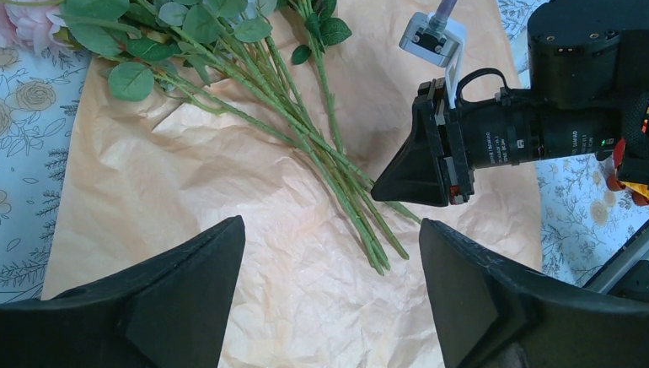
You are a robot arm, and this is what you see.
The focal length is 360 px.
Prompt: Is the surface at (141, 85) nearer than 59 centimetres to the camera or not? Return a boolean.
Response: True

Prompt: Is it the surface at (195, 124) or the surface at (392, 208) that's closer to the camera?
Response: The surface at (195, 124).

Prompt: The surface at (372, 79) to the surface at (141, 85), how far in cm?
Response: 23.4 centimetres.

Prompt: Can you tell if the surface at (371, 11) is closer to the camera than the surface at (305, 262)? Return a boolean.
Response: False

